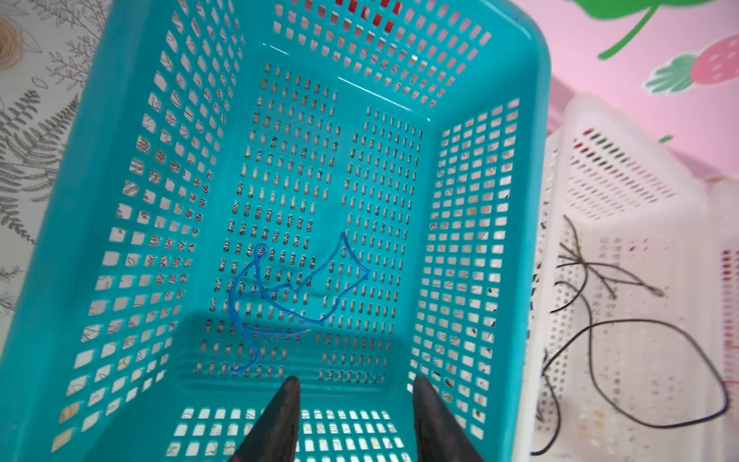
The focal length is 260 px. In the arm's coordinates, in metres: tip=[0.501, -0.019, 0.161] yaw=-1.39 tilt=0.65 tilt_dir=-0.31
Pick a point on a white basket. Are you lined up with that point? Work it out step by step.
White basket: pixel (637, 209)
Going straight down, the gripper lands at: (301, 322)
Error right in the picture: about 0.408 m
Error up in the picture: about 0.111 m
Picture right, in the arm's axes = (cos(yaw), sin(yaw)) = (cos(-1.39), sin(-1.39)) = (0.180, -0.984)
Picture up, in the arm's axes = (-sin(yaw), cos(yaw)) = (0.984, 0.180)
Move = error right * picture right + error up * picture up = 0.408 * (0.180, -0.984) + 0.111 * (0.984, 0.180) = (0.183, -0.381) m
New position = tip + move = (0.501, -0.019) + (0.183, -0.381) = (0.684, -0.400) m
Length of the move = sqrt(0.183^2 + (-0.381)^2) = 0.423 m
Lined up (within 0.02 m)? 0.423 >= 0.02, so no
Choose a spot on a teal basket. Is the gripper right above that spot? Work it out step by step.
Teal basket: pixel (288, 124)
Going straight down, the gripper lands at: (301, 322)
Error right in the picture: about -0.014 m
Error up in the picture: about 0.162 m
Picture right, in the arm's axes = (cos(yaw), sin(yaw)) = (cos(-1.39), sin(-1.39)) = (0.180, -0.984)
Picture up, in the arm's axes = (-sin(yaw), cos(yaw)) = (0.984, 0.180)
Move = error right * picture right + error up * picture up = -0.014 * (0.180, -0.984) + 0.162 * (0.984, 0.180) = (0.157, 0.043) m
New position = tip + move = (0.501, -0.019) + (0.157, 0.043) = (0.658, 0.024) m
Length of the move = sqrt(0.157^2 + 0.043^2) = 0.163 m
Lined up (within 0.02 m)? 0.163 >= 0.02, so no
